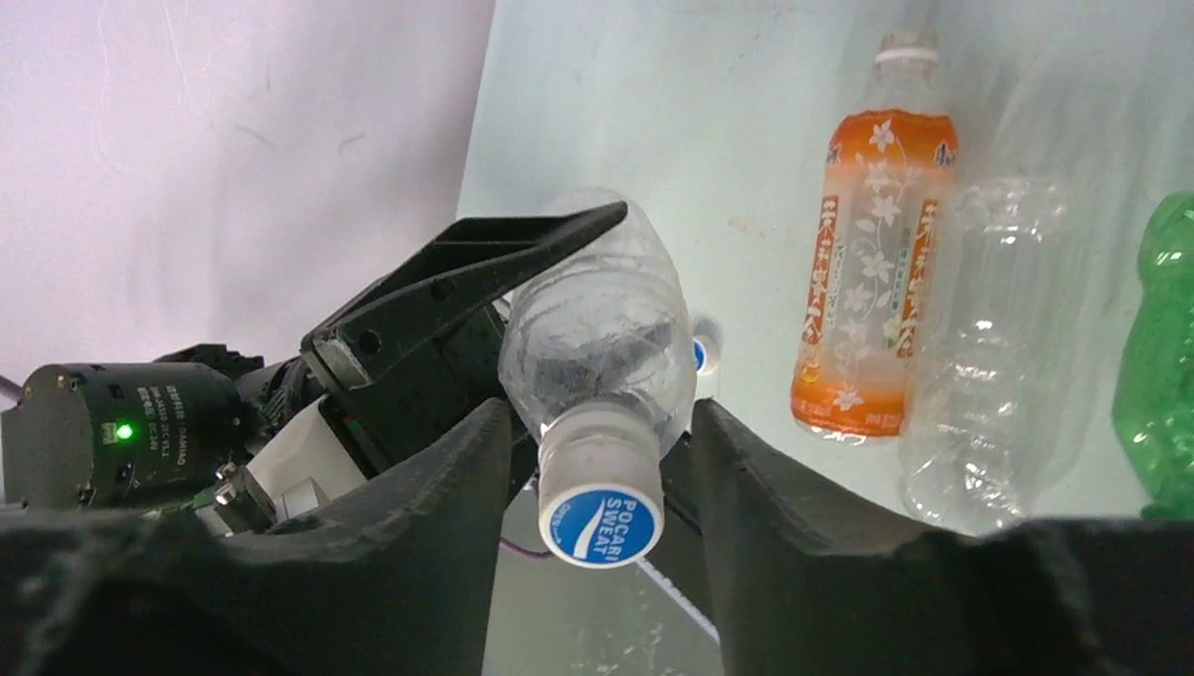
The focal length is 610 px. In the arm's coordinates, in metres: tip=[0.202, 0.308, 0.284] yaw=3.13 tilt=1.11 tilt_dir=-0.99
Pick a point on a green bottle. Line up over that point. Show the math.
Green bottle: pixel (1155, 390)
Where the gripper would land: (619, 408)
Offset right in the picture ≈ 0.076 m
Offset up in the picture ≈ -0.010 m, ignoring height (the point only appears above the landing spot because of the viewpoint)
Picture right, in the arm's axes = (cos(yaw), sin(yaw)) = (cos(3.13), sin(3.13)) = (-1.000, 0.012)
Picture up, in the arm's axes = (-sin(yaw), cos(yaw)) = (-0.012, -1.000)
Move = offset right * picture right + offset up * picture up = 0.076 * (-1.000, 0.012) + (-0.010) * (-0.012, -1.000) = (-0.076, 0.011) m
Target = tip + move = (0.202, 0.308) + (-0.076, 0.011) = (0.126, 0.319) m
Distance to move = sqrt((-0.076)^2 + 0.011^2) = 0.077 m
Lined up before the move (within 0.02 m)? 0.077 >= 0.02, so no
